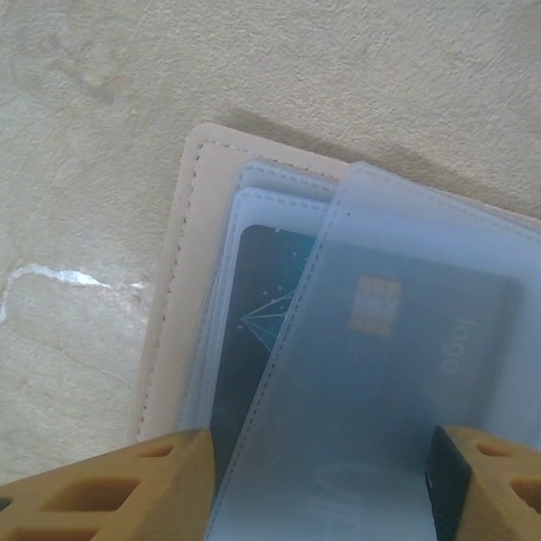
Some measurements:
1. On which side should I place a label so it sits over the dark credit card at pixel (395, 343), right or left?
Right.
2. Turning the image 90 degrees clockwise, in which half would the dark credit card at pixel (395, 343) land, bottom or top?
Bottom.
